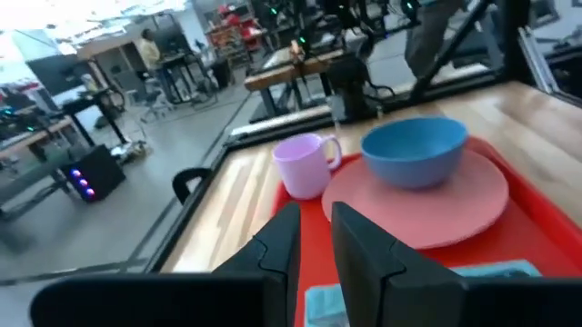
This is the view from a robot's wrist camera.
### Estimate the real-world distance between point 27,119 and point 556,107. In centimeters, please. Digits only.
436

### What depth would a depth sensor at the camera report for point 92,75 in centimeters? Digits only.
384

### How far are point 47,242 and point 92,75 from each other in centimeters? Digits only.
228

